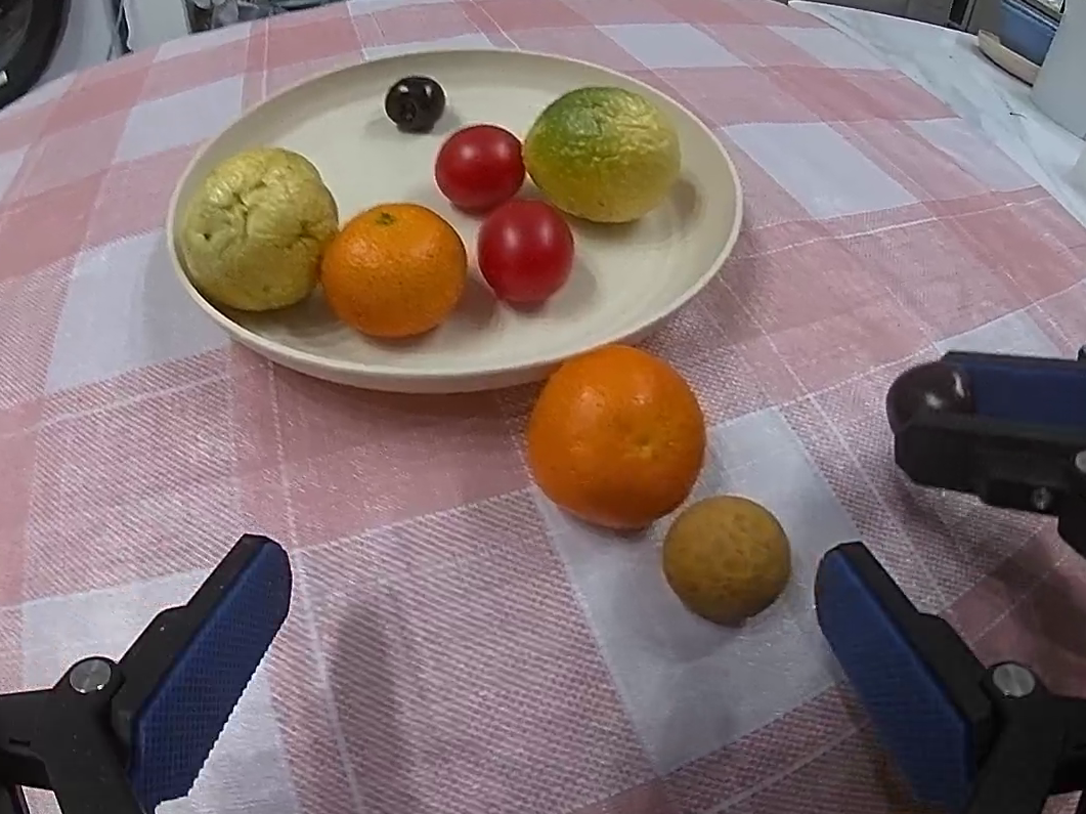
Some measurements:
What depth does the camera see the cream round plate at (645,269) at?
0.24 m
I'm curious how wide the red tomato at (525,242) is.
0.03 m
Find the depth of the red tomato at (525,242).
0.20 m
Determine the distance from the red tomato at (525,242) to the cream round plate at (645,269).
0.05 m
